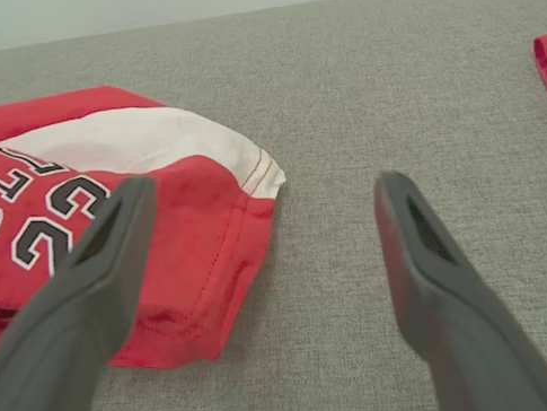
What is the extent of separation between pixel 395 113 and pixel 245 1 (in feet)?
1.316

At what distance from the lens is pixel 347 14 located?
0.410 metres

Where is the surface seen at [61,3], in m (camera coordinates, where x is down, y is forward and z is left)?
(-0.239, 0.643, 0.251)

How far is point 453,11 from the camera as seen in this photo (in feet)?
1.239

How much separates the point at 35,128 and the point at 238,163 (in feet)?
0.320

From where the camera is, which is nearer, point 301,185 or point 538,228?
point 538,228

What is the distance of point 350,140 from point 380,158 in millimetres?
21

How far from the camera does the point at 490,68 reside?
304mm

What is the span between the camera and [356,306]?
0.682 feet

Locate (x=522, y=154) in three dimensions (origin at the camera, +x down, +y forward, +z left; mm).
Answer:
(-23, 245, -112)

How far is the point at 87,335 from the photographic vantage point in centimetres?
8.2

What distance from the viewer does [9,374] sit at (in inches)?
2.77

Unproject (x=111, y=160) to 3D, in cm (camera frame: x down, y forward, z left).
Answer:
(-1.9, 23.1, 6.8)

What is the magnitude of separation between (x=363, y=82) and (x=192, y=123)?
0.119 metres

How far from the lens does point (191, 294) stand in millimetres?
174

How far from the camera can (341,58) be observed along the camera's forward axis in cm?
34.3

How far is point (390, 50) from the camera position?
342 millimetres

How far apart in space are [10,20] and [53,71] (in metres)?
0.322

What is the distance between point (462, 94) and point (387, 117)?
44mm
